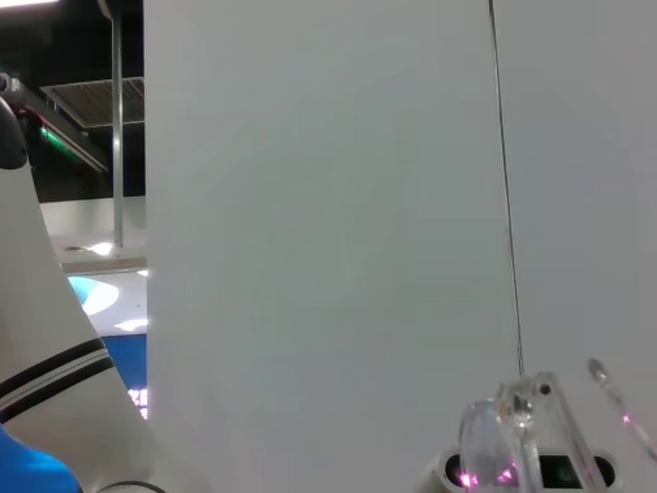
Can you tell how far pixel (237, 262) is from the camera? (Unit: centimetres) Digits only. 80.7
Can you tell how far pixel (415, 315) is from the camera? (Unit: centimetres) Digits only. 76.5
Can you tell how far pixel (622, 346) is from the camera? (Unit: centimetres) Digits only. 72.8
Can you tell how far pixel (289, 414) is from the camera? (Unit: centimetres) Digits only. 77.1
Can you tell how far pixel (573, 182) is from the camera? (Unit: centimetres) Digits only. 76.1
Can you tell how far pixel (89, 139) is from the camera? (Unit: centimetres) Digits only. 575.2
